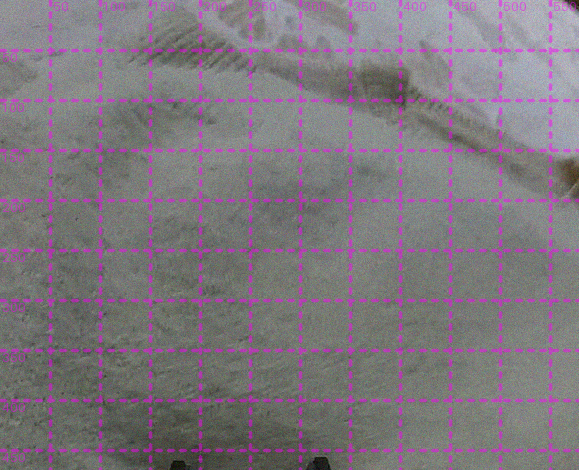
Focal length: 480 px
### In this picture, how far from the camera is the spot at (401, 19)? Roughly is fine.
roughly 35 cm

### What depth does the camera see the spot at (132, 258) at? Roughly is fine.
roughly 13 cm

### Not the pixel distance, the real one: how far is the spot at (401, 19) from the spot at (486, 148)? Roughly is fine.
roughly 14 cm

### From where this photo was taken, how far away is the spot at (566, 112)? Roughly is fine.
roughly 38 cm

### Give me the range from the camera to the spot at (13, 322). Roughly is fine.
roughly 11 cm

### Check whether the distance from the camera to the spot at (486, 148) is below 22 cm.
nope

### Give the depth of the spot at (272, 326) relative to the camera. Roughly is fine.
roughly 13 cm

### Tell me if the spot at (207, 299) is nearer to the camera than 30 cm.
yep

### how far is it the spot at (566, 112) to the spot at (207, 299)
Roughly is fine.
roughly 39 cm

